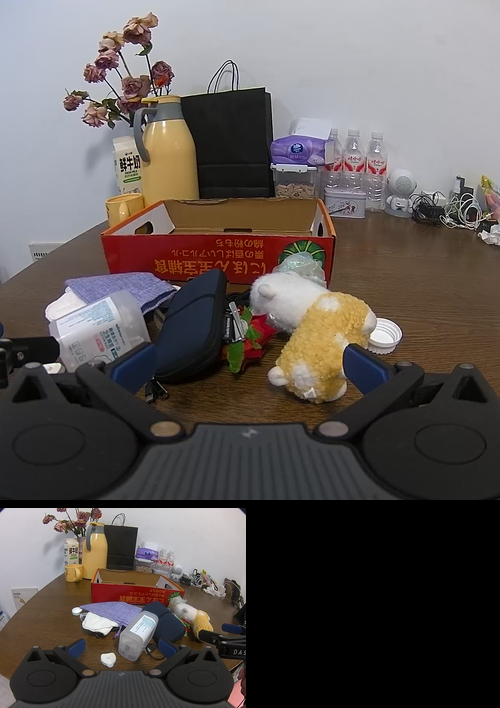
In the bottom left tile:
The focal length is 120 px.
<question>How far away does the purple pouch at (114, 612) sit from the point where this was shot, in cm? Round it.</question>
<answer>Roughly 27 cm from the viewpoint.</answer>
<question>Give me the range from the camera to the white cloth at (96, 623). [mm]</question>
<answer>That's 232 mm.</answer>
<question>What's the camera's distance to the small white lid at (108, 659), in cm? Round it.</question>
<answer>Roughly 19 cm.</answer>
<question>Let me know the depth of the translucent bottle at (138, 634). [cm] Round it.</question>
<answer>Maybe 17 cm.</answer>
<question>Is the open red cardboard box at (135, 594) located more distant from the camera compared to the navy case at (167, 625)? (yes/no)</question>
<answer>yes</answer>
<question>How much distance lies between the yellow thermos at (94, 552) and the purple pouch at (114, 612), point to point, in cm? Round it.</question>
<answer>Approximately 40 cm.</answer>
